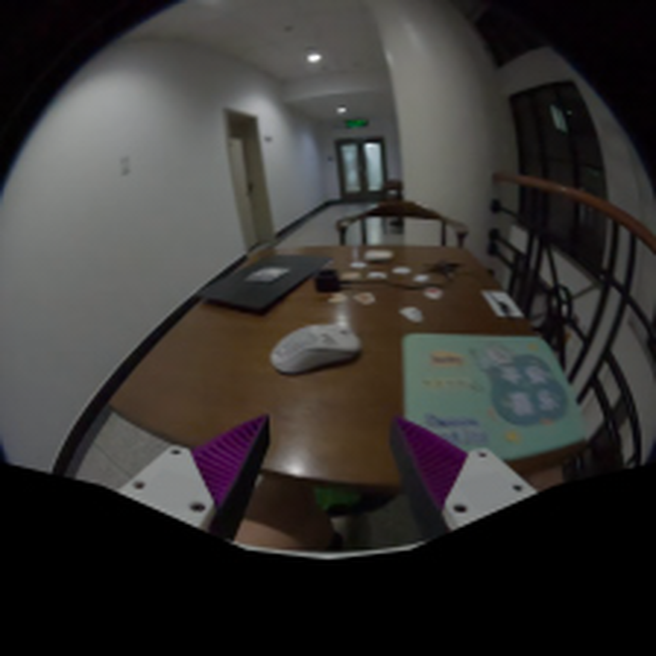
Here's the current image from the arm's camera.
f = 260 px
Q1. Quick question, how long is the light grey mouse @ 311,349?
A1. 12.4 cm.

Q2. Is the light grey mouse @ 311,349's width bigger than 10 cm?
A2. No.

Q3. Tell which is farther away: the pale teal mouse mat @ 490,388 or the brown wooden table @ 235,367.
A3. The brown wooden table.

